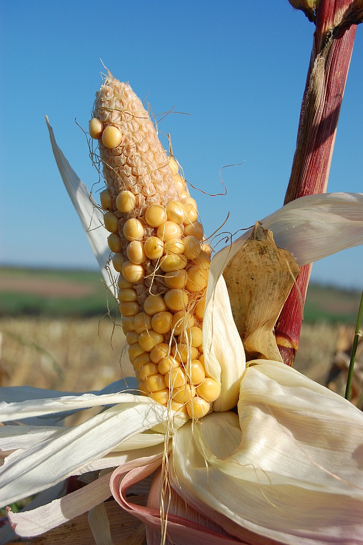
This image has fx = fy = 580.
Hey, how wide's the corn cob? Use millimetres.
42 mm
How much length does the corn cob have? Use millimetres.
158 mm
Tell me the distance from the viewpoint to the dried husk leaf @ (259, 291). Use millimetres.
264 mm
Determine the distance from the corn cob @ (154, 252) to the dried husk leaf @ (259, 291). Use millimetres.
51 mm
